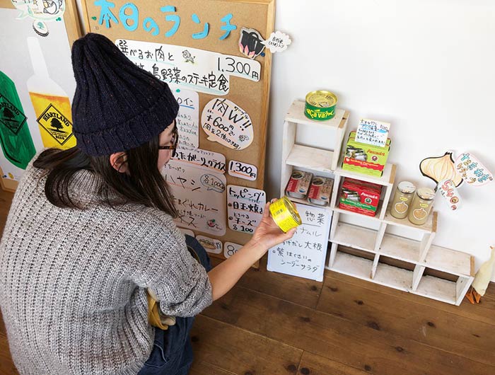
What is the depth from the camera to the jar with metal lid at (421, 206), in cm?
151.0
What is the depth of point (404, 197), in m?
1.536
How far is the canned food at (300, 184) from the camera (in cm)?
165.1
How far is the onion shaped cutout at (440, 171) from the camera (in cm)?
147.8
